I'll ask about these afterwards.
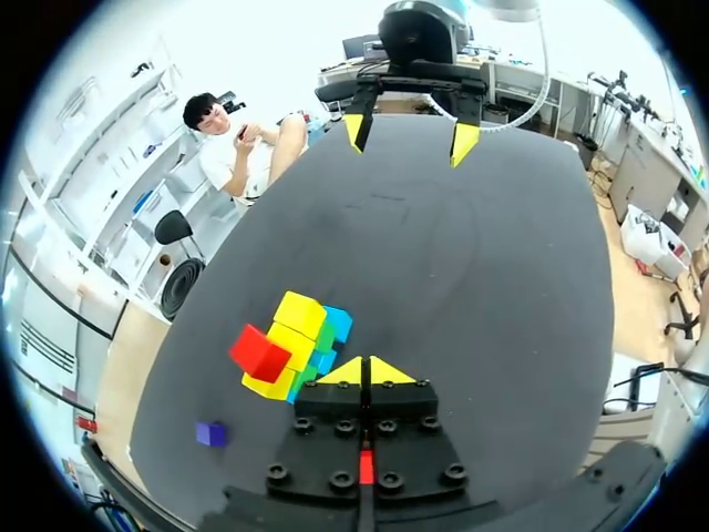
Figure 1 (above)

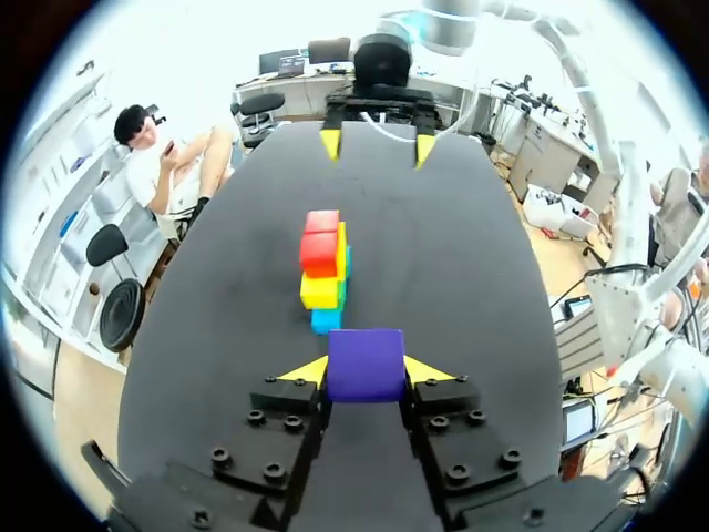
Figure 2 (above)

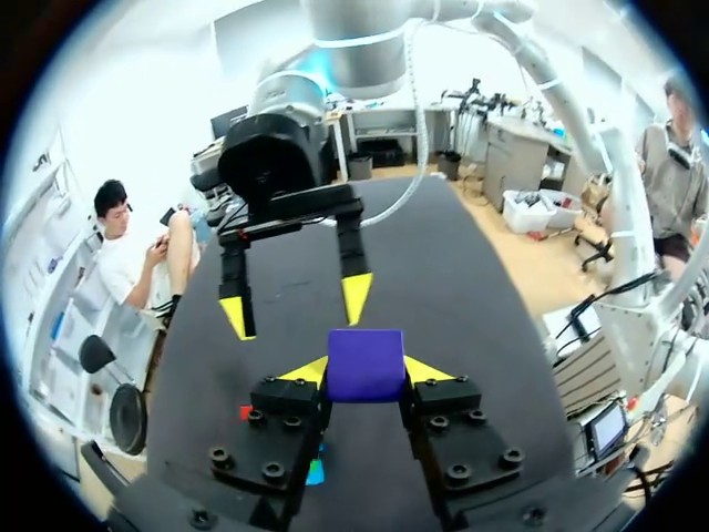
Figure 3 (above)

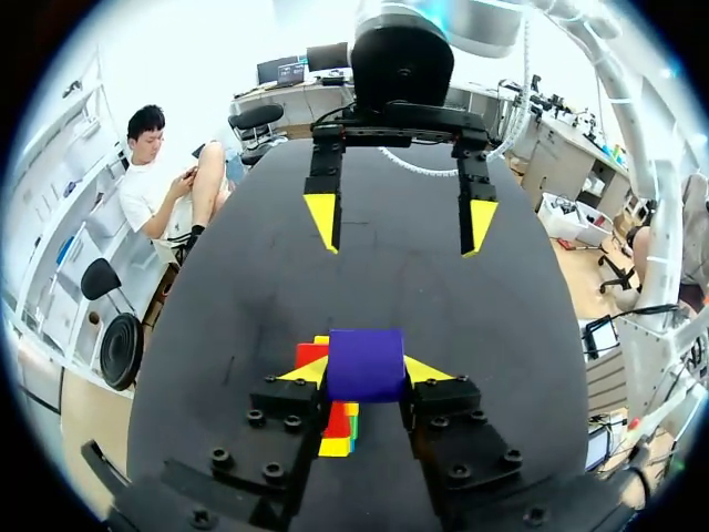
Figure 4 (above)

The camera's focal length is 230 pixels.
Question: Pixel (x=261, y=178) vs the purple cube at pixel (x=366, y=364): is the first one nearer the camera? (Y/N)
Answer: N

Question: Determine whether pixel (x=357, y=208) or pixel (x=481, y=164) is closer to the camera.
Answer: Pixel (x=481, y=164)

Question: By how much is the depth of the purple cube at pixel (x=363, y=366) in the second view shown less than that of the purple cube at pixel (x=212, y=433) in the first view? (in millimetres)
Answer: 105 mm

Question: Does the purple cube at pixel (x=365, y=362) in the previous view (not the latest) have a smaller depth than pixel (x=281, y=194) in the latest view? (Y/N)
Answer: Y

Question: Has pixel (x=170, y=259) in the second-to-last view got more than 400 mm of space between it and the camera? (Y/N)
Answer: Y

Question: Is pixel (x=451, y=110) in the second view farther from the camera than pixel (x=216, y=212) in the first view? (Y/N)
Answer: Y

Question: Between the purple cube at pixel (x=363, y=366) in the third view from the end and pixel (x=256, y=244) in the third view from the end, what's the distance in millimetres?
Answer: 332 mm

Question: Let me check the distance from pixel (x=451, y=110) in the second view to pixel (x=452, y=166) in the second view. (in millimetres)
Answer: 2520 mm

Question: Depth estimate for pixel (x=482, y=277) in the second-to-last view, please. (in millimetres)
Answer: 371 mm

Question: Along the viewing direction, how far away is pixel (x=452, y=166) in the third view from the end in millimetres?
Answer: 509 mm

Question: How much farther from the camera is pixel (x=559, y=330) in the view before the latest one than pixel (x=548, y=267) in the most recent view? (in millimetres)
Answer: 360 mm

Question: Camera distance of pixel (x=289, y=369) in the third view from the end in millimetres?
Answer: 249 mm

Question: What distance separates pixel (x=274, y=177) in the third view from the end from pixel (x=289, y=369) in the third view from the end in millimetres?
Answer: 408 mm

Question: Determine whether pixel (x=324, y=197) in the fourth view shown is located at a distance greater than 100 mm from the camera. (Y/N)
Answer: Y

